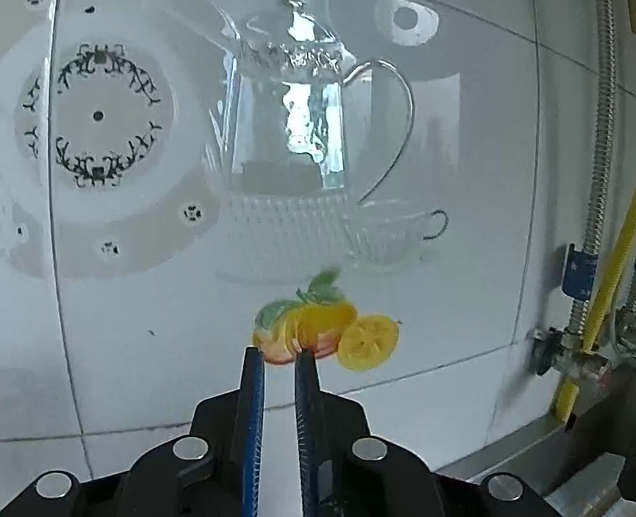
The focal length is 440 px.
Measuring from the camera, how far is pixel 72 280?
7.21 inches

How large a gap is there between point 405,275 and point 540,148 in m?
0.162

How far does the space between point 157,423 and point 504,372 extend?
0.287m

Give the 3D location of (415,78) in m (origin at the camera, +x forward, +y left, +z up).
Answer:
(0.245, -0.060, 0.107)

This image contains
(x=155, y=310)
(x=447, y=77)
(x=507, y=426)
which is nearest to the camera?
(x=155, y=310)

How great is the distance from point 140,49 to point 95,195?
7.0 cm

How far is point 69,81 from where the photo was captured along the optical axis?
162 mm

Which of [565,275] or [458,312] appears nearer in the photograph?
[458,312]

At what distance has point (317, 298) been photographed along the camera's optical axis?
0.247m

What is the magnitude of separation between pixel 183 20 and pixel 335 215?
12.8 cm

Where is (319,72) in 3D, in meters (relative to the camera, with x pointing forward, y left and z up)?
(0.217, -0.002, 0.097)

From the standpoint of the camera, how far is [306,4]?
0.205 meters

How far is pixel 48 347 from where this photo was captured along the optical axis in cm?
18.3

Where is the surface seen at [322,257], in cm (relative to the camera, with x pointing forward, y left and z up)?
(24.3, -0.2, 0.0)

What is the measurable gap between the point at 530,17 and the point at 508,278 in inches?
8.27

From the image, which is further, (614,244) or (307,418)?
(614,244)

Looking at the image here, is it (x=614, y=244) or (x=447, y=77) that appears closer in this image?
(x=447, y=77)

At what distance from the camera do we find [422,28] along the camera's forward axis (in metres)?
0.241

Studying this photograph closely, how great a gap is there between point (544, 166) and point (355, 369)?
220 mm

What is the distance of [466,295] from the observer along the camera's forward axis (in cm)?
30.6

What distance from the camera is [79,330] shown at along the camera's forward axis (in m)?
0.189

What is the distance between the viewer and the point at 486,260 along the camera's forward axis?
310 mm

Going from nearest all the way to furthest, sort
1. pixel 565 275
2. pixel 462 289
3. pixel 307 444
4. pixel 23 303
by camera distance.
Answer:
pixel 307 444 < pixel 23 303 < pixel 462 289 < pixel 565 275
